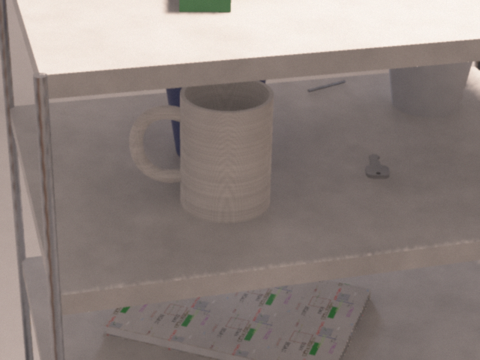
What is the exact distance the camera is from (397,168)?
36.35 inches

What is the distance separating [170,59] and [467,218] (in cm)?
27.3

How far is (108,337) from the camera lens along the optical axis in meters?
0.977

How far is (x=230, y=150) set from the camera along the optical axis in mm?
815

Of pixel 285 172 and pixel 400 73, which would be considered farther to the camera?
pixel 400 73

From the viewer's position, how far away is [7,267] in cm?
342.7

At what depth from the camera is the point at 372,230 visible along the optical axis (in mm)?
837

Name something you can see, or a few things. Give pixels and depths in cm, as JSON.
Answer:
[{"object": "key", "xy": [376, 169], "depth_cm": 91.5}]

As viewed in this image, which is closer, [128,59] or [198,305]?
[128,59]

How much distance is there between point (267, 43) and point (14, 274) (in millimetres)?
2764

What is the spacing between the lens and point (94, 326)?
0.990m

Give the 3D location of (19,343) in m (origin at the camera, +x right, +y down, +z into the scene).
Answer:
(-0.580, 0.432, 3.096)

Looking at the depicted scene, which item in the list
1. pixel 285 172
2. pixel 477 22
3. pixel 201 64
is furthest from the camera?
pixel 285 172

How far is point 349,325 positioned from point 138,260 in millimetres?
255

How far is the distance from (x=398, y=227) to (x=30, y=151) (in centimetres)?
30.2

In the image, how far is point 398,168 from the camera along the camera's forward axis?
0.923 m

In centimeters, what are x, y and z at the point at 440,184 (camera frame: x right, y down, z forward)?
(15.4, 0.3, 90.1)

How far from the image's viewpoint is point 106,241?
0.816m
